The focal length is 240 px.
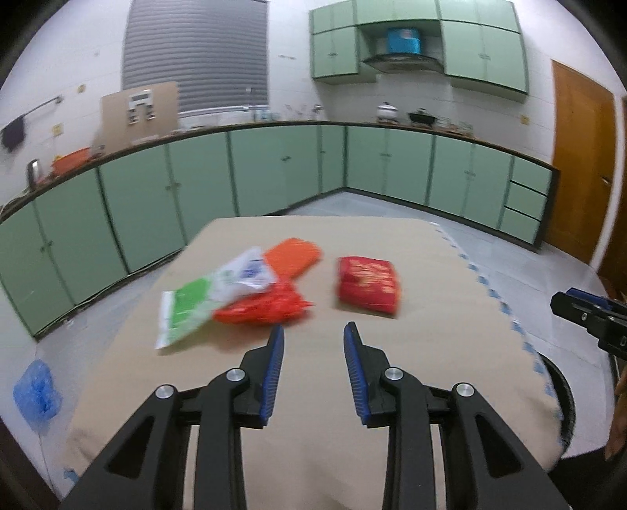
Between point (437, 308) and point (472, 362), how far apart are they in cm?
9.6

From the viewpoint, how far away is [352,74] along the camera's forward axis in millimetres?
1921

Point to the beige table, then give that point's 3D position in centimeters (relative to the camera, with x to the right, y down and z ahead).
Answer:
(314,432), at (0.0, 13.9, 16.8)

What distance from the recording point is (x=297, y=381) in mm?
213

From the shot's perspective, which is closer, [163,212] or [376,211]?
[163,212]

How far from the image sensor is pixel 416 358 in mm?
229

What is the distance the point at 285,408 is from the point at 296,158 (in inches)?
77.36

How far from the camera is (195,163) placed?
4.134 feet

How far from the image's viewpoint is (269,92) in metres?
1.908

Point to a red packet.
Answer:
(368, 285)

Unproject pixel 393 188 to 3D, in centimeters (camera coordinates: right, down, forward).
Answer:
(78.1, -76.5, 216.9)

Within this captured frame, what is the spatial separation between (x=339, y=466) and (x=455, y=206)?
7.213 feet

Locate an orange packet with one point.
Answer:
[292,257]

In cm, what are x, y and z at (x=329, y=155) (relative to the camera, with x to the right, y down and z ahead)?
(15.7, -109.4, 216.5)

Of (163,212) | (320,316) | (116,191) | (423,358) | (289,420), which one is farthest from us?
(163,212)

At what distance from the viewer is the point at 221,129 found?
1288 mm

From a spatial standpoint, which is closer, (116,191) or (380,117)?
(116,191)

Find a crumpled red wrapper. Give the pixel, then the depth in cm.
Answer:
[263,308], 25.0 cm

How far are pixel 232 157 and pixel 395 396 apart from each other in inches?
66.19

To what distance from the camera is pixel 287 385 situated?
20.9 cm

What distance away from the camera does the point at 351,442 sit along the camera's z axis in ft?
0.520
